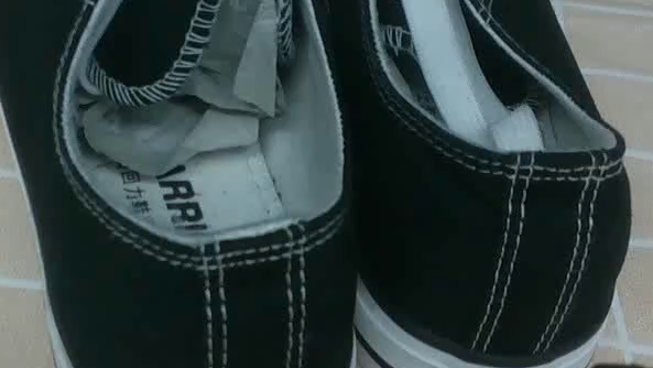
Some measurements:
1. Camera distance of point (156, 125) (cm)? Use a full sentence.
The z-distance from the camera to point (156, 125) is 24.9 centimetres.
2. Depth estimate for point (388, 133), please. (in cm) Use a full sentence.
The estimated depth of point (388, 133) from the camera is 21.5 centimetres.
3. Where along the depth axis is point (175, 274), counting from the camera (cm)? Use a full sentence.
The distance between the lens and point (175, 274) is 17.0 centimetres.
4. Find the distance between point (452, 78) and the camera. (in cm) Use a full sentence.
Point (452, 78) lies at roughly 25.1 centimetres from the camera.
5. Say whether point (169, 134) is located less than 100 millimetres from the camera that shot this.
no
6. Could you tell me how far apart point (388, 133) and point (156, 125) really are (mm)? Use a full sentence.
Point (388, 133) and point (156, 125) sit about 66 millimetres from each other.
